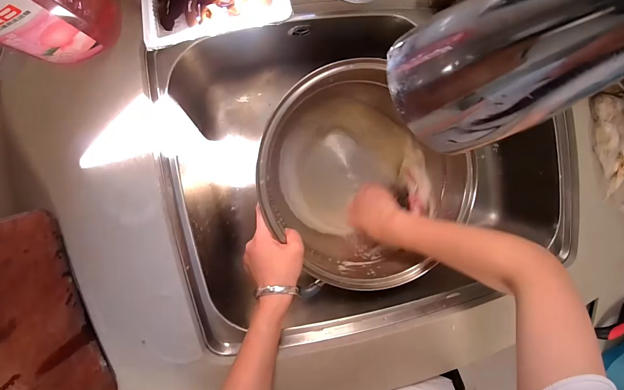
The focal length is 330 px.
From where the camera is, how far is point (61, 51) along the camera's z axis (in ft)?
0.837

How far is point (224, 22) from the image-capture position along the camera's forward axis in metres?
0.294

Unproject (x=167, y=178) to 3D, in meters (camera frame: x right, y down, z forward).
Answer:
(-0.168, -0.020, 0.362)

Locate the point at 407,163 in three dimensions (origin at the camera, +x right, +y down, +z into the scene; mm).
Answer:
(165, -55, 559)

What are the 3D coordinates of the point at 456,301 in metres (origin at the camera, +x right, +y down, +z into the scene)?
(0.205, 0.147, 0.420)

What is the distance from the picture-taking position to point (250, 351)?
0.331 meters

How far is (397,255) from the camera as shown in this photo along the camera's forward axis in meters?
0.543

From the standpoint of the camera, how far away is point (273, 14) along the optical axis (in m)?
0.294

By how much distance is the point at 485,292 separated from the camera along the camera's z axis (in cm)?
42.2

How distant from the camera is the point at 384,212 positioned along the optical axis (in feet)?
1.554

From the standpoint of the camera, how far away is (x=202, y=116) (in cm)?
49.2

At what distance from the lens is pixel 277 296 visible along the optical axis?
0.368m
